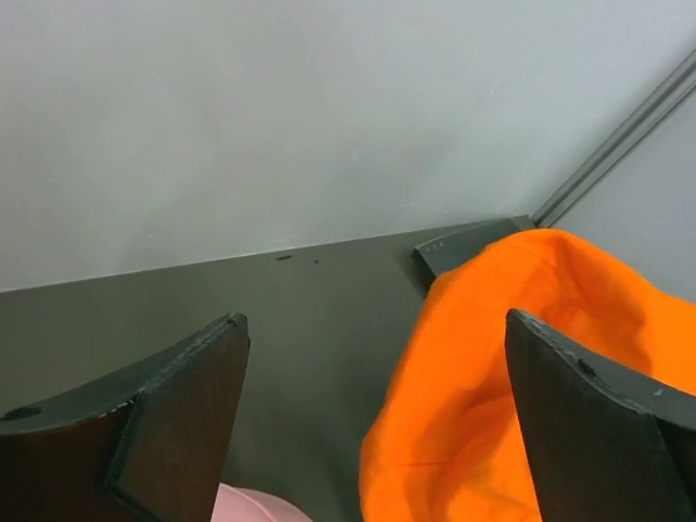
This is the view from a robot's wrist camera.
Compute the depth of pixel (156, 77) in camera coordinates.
36.1 centimetres
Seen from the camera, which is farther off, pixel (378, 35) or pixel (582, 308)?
pixel (378, 35)
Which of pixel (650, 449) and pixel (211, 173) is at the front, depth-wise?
pixel (650, 449)
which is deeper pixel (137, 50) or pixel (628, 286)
pixel (137, 50)
